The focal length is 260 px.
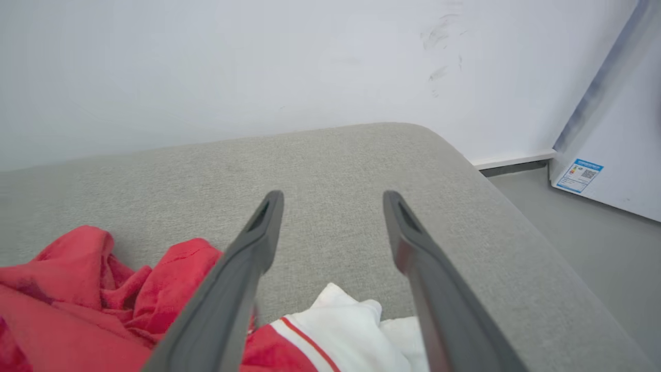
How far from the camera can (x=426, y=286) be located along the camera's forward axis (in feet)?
0.227

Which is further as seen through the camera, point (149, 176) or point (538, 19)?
point (538, 19)

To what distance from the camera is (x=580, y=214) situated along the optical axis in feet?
2.341

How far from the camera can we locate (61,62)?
42.8cm

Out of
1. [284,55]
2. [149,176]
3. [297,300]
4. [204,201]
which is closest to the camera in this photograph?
[297,300]

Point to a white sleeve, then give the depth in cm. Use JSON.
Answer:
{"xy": [350, 325], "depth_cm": 17.7}

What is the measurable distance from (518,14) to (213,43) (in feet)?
2.143

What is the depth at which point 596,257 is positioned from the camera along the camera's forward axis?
611mm

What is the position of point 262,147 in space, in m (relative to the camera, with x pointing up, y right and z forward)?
(0.056, -0.105, 0.397)

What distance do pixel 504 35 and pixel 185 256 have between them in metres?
0.753

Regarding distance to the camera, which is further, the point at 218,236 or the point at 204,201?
the point at 204,201

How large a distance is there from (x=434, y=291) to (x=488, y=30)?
69.3 centimetres

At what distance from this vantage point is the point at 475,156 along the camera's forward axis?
79.6 centimetres

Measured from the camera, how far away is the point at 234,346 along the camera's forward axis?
6.3cm

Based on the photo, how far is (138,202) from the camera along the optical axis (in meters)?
0.295

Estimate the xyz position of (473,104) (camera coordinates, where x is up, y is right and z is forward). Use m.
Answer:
(0.211, 0.386, 0.667)

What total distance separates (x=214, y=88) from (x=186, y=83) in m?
0.052

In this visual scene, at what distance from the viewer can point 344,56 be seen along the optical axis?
52.3 centimetres
